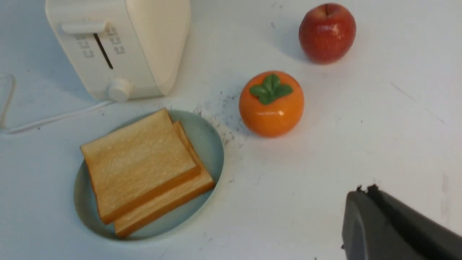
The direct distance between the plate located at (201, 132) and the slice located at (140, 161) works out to 9 cm.
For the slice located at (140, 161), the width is 11 cm.
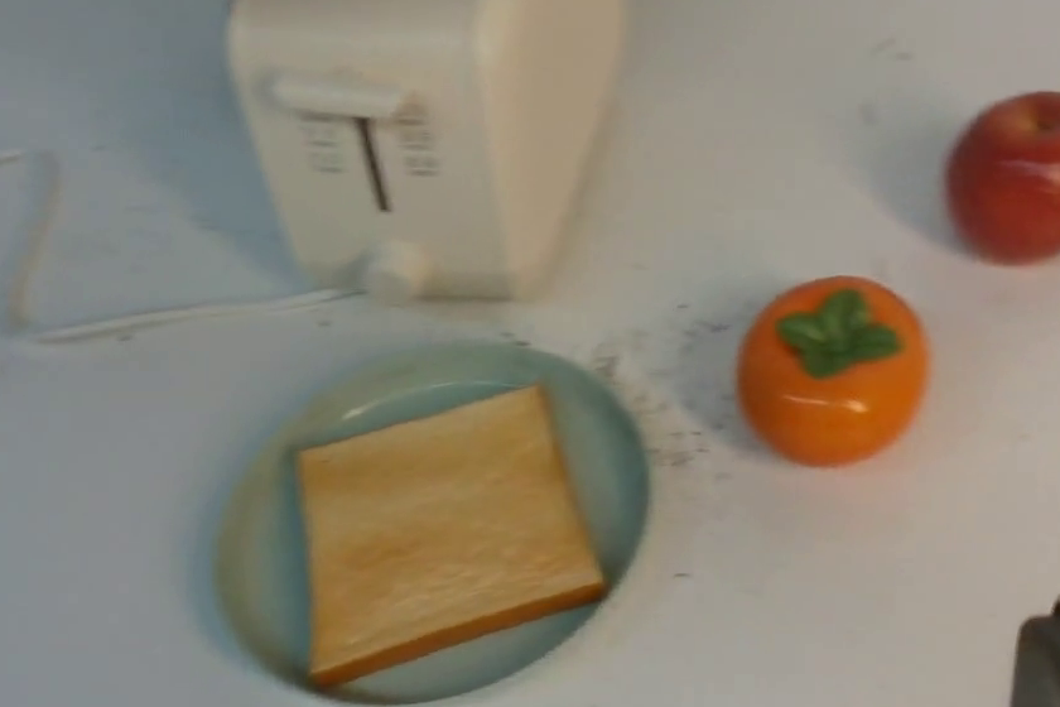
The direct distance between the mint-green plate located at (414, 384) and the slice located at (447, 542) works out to 12 cm.
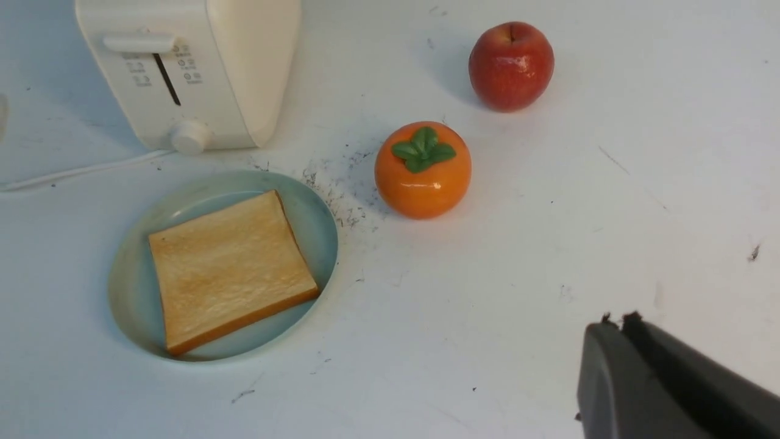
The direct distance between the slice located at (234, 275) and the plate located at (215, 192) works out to 12 cm.
